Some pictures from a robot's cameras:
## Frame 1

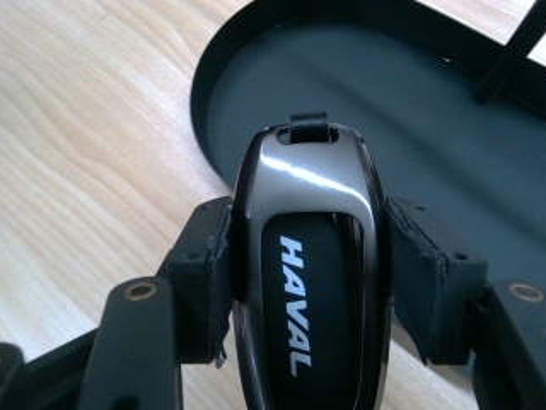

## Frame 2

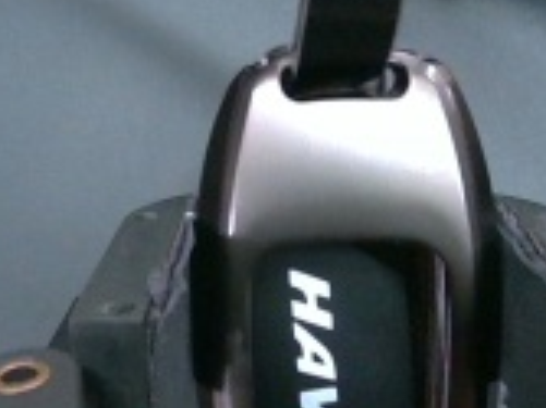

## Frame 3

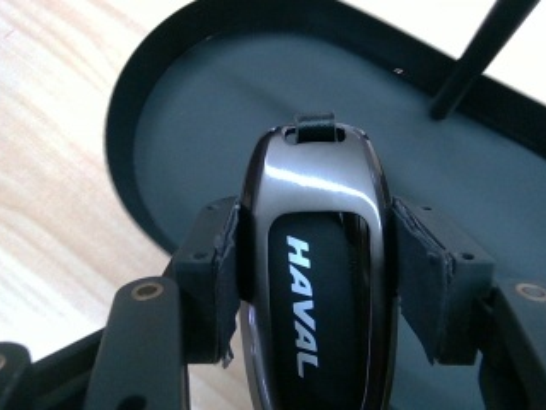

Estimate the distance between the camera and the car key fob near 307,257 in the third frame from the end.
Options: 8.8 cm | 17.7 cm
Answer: 8.8 cm
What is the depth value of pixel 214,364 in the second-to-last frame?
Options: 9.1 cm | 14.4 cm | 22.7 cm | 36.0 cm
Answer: 9.1 cm
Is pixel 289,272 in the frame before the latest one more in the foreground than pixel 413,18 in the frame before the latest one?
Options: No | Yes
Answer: Yes
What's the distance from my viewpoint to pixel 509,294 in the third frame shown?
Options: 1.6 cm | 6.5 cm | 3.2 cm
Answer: 6.5 cm
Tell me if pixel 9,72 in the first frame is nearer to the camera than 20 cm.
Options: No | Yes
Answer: No
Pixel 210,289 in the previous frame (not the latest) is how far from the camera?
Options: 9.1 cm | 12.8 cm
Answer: 9.1 cm
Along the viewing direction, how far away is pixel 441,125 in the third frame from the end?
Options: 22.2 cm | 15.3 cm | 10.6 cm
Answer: 22.2 cm
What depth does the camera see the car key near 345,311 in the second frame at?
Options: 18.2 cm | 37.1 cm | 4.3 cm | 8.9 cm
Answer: 8.9 cm
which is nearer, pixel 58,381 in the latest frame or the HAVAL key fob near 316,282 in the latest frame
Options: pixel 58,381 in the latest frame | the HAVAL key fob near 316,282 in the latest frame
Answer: pixel 58,381 in the latest frame
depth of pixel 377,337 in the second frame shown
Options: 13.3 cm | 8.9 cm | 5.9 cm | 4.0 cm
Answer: 8.9 cm
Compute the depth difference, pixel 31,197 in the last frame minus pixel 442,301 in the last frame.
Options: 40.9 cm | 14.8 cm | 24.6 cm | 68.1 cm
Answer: 14.8 cm
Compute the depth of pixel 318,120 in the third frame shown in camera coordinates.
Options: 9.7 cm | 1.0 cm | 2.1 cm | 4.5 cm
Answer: 9.7 cm
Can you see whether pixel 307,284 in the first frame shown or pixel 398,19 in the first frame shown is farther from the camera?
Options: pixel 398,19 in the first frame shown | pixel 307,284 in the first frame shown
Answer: pixel 398,19 in the first frame shown
